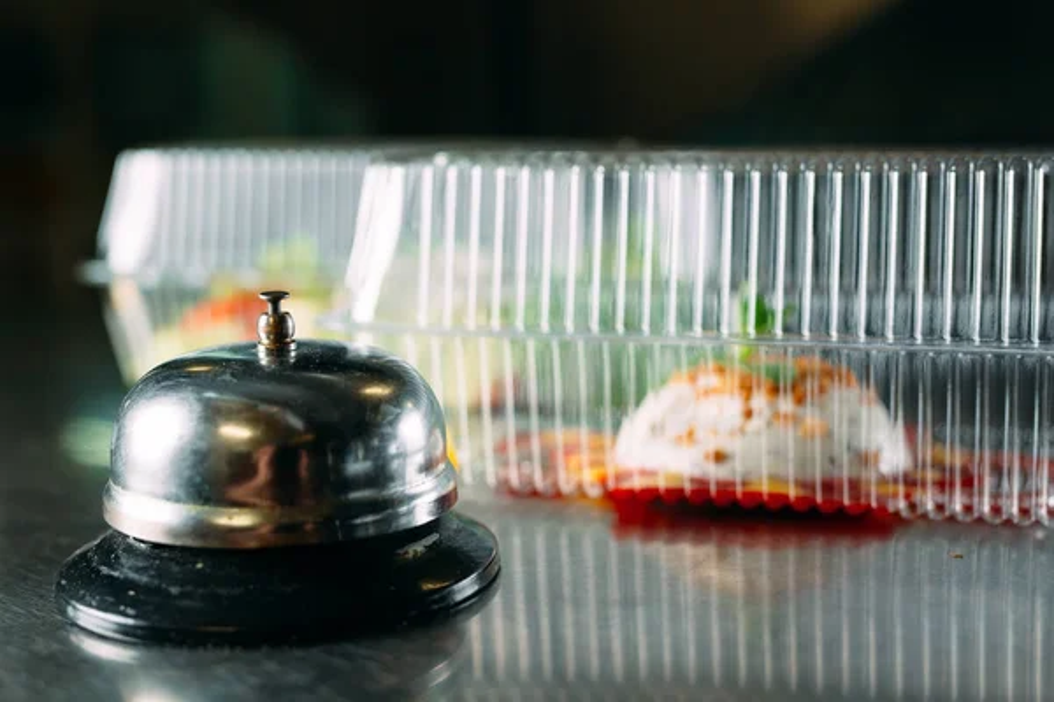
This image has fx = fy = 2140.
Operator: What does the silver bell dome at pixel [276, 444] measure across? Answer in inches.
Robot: Somewhere near 2.6 in.
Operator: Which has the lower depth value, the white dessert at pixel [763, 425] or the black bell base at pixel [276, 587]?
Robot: The black bell base is nearer.
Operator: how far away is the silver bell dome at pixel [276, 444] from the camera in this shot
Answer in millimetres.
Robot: Depth: 417 mm.
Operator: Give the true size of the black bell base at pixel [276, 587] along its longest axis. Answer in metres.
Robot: Around 0.087 m, longest side.
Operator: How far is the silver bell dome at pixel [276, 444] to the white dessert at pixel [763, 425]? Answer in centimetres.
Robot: My estimate is 13.3 cm.
